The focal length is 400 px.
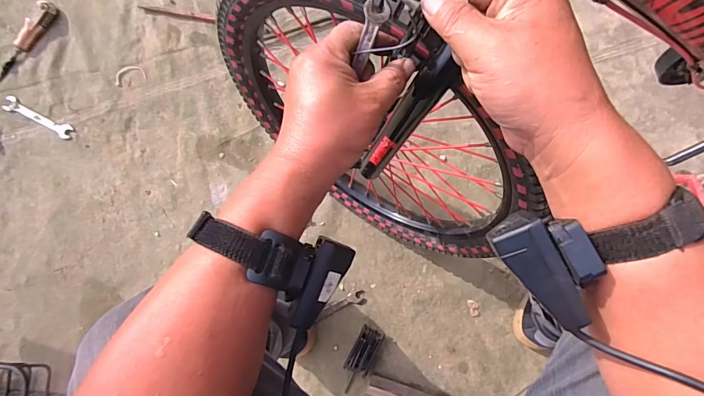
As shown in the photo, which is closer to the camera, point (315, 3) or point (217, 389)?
point (217, 389)

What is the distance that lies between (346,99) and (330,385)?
0.633m

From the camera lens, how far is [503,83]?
8.36 inches

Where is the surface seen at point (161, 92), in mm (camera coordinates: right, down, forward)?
(-378, -211, 835)

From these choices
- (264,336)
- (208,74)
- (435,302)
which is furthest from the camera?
(208,74)

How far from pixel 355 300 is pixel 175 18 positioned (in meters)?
0.676

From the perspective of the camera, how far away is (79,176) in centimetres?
82.4

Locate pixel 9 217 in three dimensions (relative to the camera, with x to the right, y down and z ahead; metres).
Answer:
(-0.659, 0.039, 0.825)

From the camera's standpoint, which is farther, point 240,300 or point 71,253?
point 71,253

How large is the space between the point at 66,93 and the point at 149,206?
0.282m

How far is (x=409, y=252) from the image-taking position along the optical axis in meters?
0.777

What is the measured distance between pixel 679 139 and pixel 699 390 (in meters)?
0.776

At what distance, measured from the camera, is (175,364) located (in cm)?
23.6

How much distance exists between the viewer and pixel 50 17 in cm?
83.8

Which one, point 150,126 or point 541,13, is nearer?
point 541,13

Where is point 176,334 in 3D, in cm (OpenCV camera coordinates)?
(-10.2, 8.0, 24.3)

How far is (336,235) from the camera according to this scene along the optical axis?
0.790 meters

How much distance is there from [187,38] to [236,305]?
0.755 m

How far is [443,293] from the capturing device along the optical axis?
75.8 cm

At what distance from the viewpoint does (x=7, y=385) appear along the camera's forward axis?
79.4 cm

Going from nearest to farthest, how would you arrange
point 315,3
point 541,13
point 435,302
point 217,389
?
point 541,13 → point 217,389 → point 315,3 → point 435,302

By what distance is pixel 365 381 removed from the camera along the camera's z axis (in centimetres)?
74.2

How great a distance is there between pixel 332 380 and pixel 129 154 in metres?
0.593
